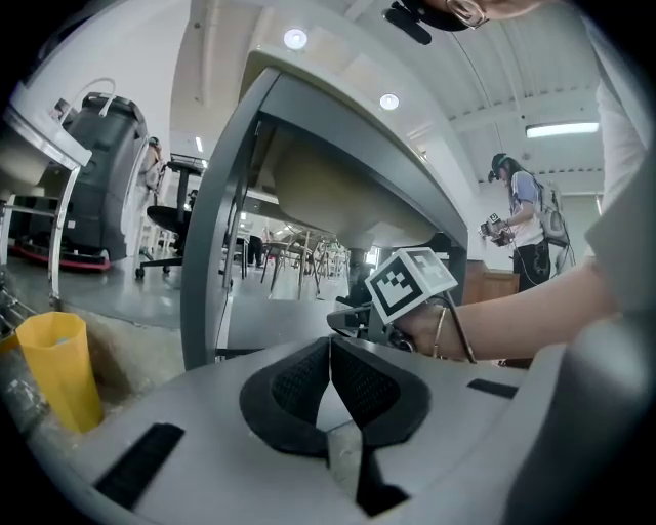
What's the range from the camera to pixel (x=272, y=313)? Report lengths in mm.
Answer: 337
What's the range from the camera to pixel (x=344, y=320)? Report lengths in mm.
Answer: 227
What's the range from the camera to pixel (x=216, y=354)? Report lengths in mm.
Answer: 144
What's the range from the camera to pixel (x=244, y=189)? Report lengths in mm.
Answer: 322
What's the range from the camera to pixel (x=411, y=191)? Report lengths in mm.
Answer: 214
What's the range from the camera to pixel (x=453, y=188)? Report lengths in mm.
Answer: 2937
